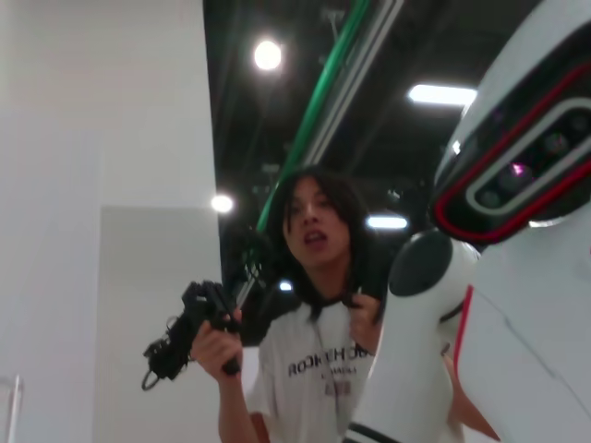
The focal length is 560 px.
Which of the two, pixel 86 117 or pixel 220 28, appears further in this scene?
pixel 220 28

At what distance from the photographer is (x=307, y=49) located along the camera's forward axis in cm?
396.9

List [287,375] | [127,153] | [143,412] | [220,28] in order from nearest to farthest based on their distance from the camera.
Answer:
[287,375] → [143,412] → [127,153] → [220,28]

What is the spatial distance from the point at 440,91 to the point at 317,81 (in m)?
0.995

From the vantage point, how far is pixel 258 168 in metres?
5.129

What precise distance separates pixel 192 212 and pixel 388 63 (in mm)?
2560

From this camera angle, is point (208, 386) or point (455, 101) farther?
point (455, 101)

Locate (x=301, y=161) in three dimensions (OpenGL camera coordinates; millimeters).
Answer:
(96, 494, -4493)

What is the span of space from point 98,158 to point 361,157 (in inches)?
167.40

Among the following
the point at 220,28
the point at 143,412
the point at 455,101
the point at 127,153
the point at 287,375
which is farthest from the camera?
the point at 455,101

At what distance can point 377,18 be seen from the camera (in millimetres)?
3295

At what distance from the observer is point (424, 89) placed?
437.5 cm

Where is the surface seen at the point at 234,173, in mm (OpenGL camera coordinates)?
(-513, 459, -5195)

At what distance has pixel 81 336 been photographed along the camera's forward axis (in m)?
0.805

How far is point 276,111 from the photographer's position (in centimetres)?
449.5

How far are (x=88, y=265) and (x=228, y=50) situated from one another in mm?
3316

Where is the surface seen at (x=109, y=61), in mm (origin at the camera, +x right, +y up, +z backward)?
(-718, 648, -2263)

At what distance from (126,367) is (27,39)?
136.0 cm

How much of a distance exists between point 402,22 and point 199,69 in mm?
1921

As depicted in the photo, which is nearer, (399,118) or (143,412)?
(143,412)

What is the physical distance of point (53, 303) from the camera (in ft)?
2.675

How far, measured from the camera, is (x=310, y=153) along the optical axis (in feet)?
14.136

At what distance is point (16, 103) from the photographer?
6.738ft
